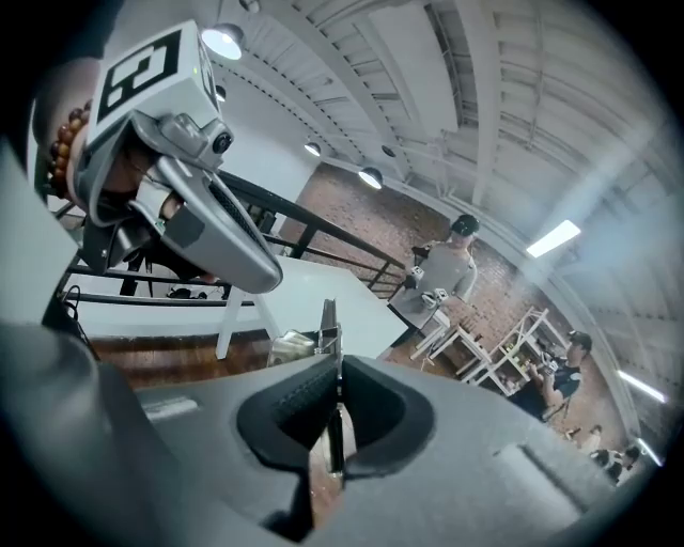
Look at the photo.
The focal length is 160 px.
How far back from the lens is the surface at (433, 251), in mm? 1192 millimetres
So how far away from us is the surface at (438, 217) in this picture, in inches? 125.5 inches
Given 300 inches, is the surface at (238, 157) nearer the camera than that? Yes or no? Yes
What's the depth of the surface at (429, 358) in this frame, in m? 2.521 metres
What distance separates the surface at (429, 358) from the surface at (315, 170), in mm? 6948 millimetres
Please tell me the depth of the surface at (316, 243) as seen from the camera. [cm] 507.7 centimetres
